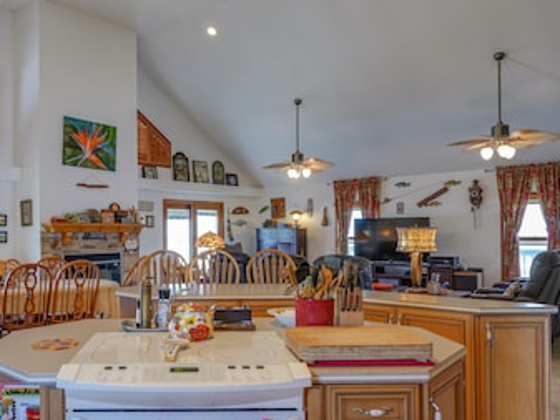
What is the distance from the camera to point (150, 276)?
4357 millimetres

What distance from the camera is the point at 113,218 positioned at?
6.83 m

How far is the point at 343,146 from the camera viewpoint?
30.9ft

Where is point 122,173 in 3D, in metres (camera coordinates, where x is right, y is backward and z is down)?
(-2.36, -7.16, -0.55)

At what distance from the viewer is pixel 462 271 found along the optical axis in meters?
8.99

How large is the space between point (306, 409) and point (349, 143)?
26.1ft

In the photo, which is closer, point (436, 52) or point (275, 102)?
point (436, 52)

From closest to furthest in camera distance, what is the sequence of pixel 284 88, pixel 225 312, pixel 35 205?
pixel 225 312 < pixel 35 205 < pixel 284 88

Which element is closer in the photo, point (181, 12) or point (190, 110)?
point (181, 12)

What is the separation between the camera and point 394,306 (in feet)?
10.7

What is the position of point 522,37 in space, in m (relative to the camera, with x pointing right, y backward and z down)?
(2.65, -6.33, -1.94)

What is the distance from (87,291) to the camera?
15.2 ft

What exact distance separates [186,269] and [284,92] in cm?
454

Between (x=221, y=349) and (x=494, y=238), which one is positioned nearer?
(x=221, y=349)

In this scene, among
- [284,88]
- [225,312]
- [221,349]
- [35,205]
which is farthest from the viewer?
[284,88]

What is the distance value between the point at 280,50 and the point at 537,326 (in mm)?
5373

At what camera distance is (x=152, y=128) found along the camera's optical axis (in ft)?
29.2

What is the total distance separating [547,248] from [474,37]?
395 centimetres

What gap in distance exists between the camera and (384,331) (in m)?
1.97

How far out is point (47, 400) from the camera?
1.46 metres

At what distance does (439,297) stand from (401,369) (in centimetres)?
193

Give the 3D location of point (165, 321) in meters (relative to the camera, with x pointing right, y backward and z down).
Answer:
(-0.52, -2.19, 0.51)

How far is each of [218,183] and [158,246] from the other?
78.5 inches
